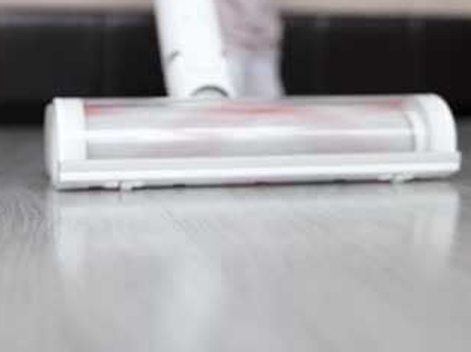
The physical length of the white vacuum nozzle at (247, 140) comes to roughly 24 cm.
In camera coordinates, the white vacuum nozzle at (247, 140) has a depth of 67 cm.
